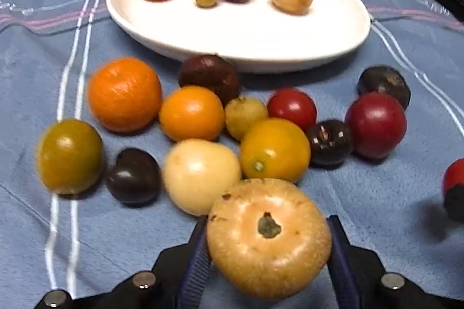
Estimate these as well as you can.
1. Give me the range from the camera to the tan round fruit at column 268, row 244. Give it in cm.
Around 9.8 centimetres.
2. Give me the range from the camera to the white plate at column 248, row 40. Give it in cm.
Around 25.6 centimetres.
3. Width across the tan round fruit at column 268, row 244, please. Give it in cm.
Around 4.4 centimetres.
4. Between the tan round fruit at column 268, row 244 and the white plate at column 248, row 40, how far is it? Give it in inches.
Around 7.9 inches.
